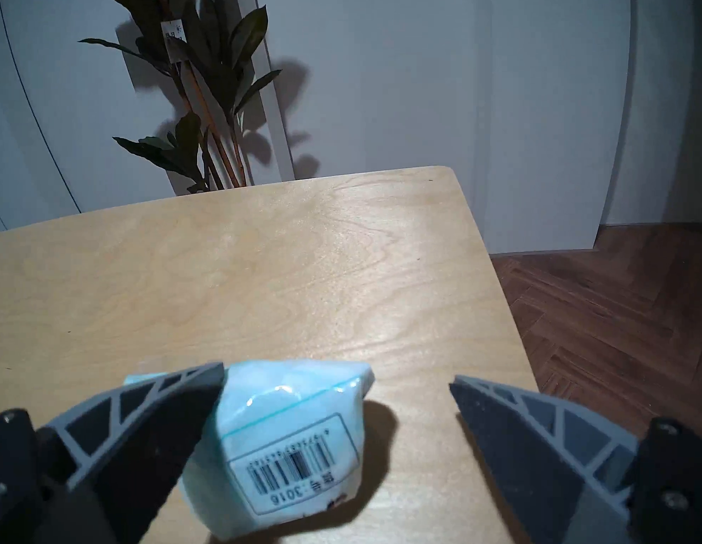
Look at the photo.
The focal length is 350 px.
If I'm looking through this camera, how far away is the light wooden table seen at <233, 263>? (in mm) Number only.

254

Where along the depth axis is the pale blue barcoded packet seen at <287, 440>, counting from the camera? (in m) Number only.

0.094

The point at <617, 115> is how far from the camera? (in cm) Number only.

109.8

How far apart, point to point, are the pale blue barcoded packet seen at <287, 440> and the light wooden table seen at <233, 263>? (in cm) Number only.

18.3

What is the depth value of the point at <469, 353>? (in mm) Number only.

160

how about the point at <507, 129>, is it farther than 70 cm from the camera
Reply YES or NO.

YES

